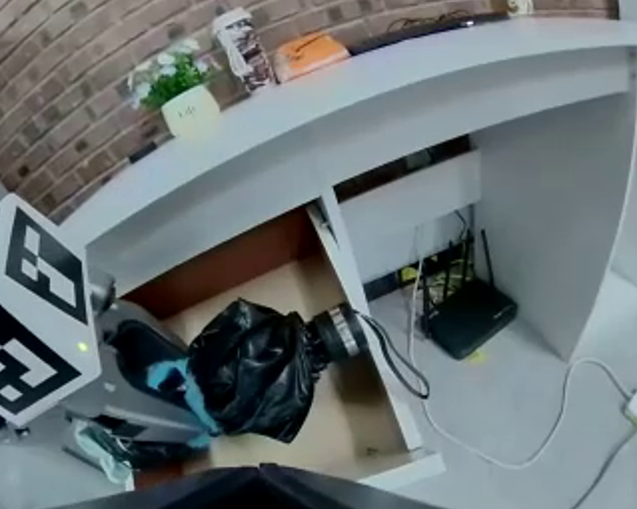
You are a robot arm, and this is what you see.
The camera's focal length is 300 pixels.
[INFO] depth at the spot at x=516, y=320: 82.6 centimeters
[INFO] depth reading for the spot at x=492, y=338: 80.7 centimeters
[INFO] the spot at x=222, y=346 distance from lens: 19.2 centimeters
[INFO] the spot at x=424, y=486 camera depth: 54.8 centimeters
